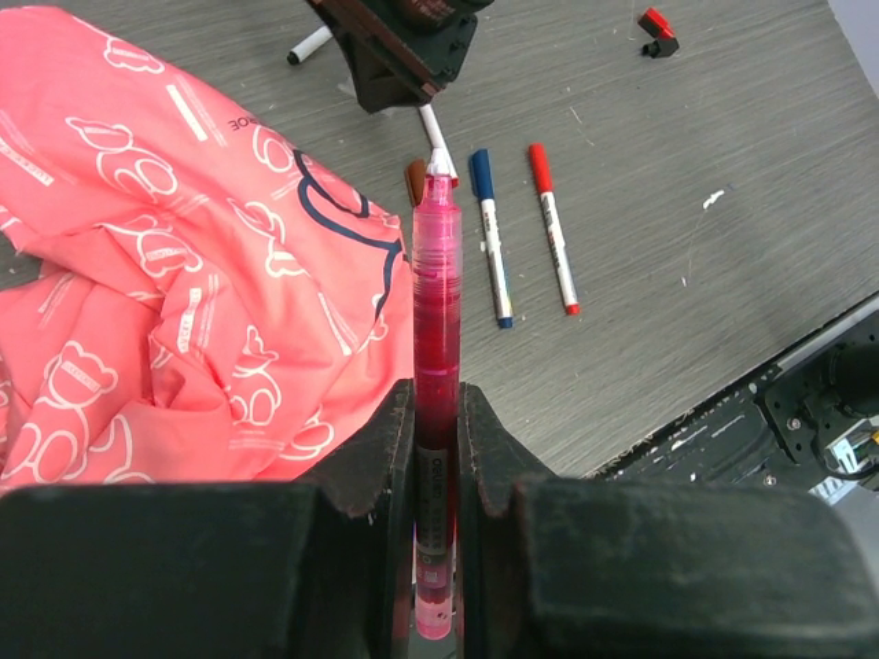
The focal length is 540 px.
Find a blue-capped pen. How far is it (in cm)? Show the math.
Pixel: (481, 165)
Edges: (478, 149), (504, 327)
Size in pixels = sqrt((504 - 478)^2 + (327 - 149)^2) = 180 px
Physical size ≈ 14.0 cm
Depth = focal length * physical size / size in pixels = 540 * 14.0 / 180 = 42.0 cm
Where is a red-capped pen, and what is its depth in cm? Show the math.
Pixel: (539, 154)
Edges: (535, 145), (574, 314)
Size in pixels = sqrt((574 - 535)^2 + (314 - 145)^2) = 173 px
Physical size ≈ 14.0 cm
Depth = focal length * physical size / size in pixels = 540 * 14.0 / 173 = 43.7 cm
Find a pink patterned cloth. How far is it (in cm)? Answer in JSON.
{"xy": [212, 328], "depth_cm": 27.5}
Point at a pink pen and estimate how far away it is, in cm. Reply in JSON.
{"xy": [437, 216], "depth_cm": 9.9}
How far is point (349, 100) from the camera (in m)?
0.404
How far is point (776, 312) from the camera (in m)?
0.490
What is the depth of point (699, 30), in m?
0.525
